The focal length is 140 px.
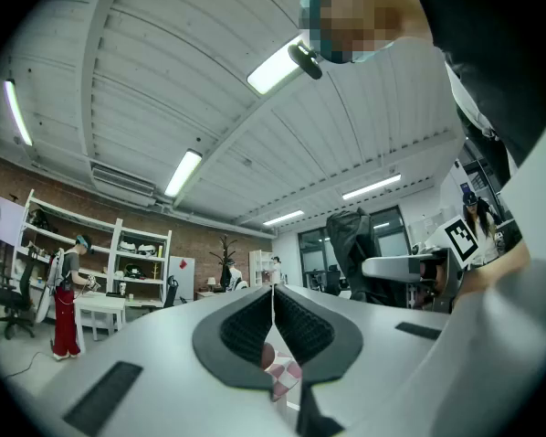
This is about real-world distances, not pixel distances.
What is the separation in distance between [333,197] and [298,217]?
1361mm

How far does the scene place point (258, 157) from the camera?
187.7 cm

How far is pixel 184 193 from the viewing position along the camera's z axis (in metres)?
2.216

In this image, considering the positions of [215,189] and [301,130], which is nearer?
[301,130]

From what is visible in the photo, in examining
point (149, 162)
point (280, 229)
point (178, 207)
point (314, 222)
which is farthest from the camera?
point (280, 229)

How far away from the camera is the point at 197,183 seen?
229.1 centimetres

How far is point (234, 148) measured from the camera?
1678mm

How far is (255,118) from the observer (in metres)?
1.123

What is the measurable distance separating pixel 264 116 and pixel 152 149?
159.9cm

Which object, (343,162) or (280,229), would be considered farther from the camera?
(280,229)

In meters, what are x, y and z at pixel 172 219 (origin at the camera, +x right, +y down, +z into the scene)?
(-2.293, 0.047, 2.721)

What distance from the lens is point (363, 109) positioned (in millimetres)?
1153

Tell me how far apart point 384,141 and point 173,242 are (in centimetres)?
434.6

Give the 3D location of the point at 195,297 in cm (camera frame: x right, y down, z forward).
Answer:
(-171.0, 177.8, 260.8)

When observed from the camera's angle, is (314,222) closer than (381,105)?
No

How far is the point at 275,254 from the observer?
15.965 feet

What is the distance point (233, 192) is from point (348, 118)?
230.3cm

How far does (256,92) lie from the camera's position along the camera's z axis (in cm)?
103.6

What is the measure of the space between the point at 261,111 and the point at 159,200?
2568 mm

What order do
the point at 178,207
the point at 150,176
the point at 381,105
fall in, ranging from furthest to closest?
the point at 178,207 → the point at 150,176 → the point at 381,105

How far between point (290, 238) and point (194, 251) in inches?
117.06

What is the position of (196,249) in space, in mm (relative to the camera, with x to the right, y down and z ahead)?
(-1814, 741, 3007)

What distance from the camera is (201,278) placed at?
2872mm
